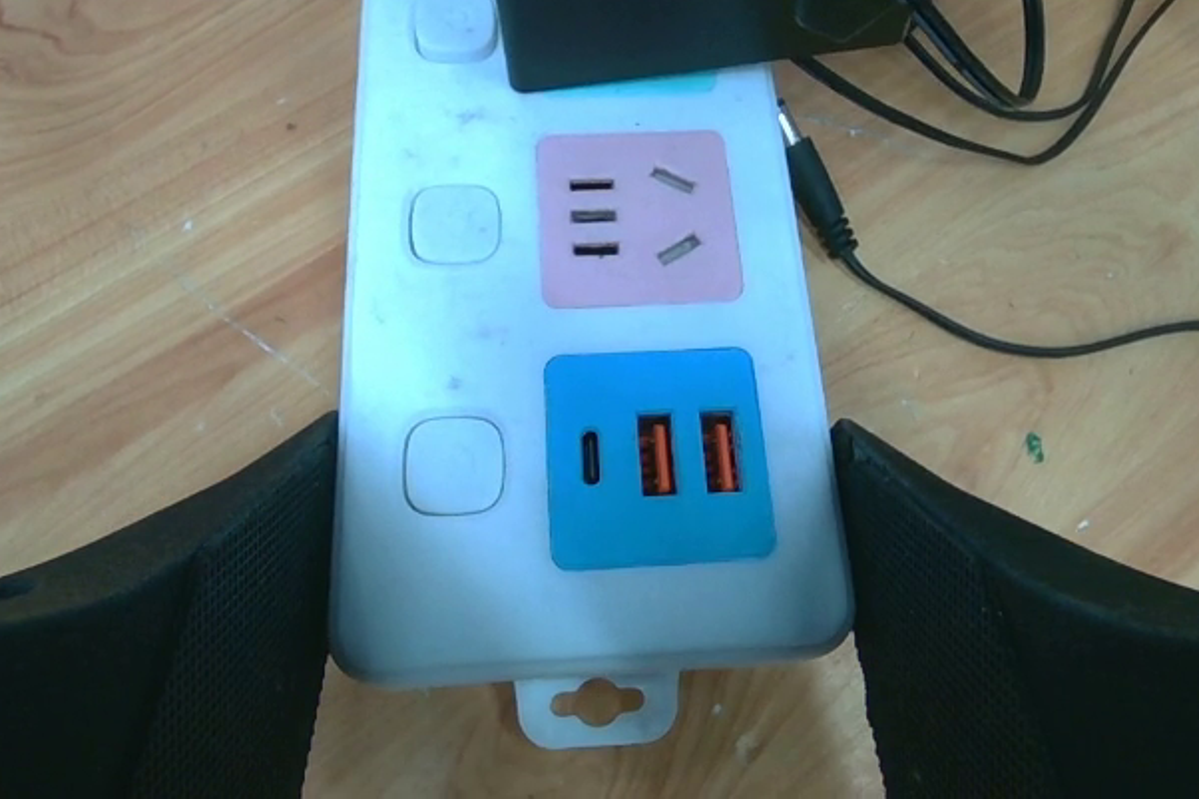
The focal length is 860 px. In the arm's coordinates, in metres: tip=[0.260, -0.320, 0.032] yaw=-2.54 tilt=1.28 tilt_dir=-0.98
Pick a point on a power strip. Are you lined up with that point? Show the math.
Power strip: at (588, 534)
Where the gripper would land if lowered straight down: (602, 436)
Offset right in the image: about -0.001 m
Offset up in the image: about -0.020 m
Image right, in the arm's axes = (cos(yaw), sin(yaw)) = (cos(-2.54), sin(-2.54)) = (-0.824, -0.566)
Image up, in the arm's axes = (-sin(yaw), cos(yaw)) = (0.566, -0.824)
Move = offset right * image right + offset up * image up = -0.001 * (-0.824, -0.566) + (-0.020) * (0.566, -0.824) = (-0.010, 0.017) m
Target = tip + move = (0.260, -0.320) + (-0.010, 0.017) = (0.250, -0.303) m
Distance to move = sqrt((-0.010)^2 + 0.017^2) = 0.01972 m
Lined up (within 0.02 m)? 0.01972 < 0.02, so yes
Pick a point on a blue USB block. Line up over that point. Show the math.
Blue USB block: at (652, 415)
Where the gripper would land if lowered straight down: (602, 436)
Offset right in the image: about 0.008 m
Offset up in the image: about -0.001 m
Image right, in the arm's axes = (cos(yaw), sin(yaw)) = (cos(-2.54), sin(-2.54)) = (-0.824, -0.566)
Image up, in the arm's axes = (-sin(yaw), cos(yaw)) = (0.566, -0.824)
Move = offset right * image right + offset up * image up = 0.008 * (-0.824, -0.566) + (-0.001) * (0.566, -0.824) = (-0.007, -0.004) m
Target = tip + move = (0.260, -0.320) + (-0.007, -0.004) = (0.253, -0.324) m
Distance to move = sqrt((-0.007)^2 + (-0.004)^2) = 0.008 m
Lined up already (within 0.02 m)? 0.008 < 0.02, so yes
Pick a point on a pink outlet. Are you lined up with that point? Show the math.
Pink outlet: at (636, 190)
Where the gripper would land if lowered straight down: (602, 436)
Offset right in the image: about 0.005 m
Offset up in the image: about 0.039 m
Image right, in the arm's axes = (cos(yaw), sin(yaw)) = (cos(-2.54), sin(-2.54)) = (-0.824, -0.566)
Image up, in the arm's axes = (-sin(yaw), cos(yaw)) = (0.566, -0.824)
Move = offset right * image right + offset up * image up = 0.005 * (-0.824, -0.566) + 0.039 * (0.566, -0.824) = (0.018, -0.035) m
Target = tip + move = (0.260, -0.320) + (0.018, -0.035) = (0.278, -0.355) m
Distance to move = sqrt(0.018^2 + (-0.035)^2) = 0.039 m
Lined up (within 0.02 m)? 0.039 >= 0.02, so no
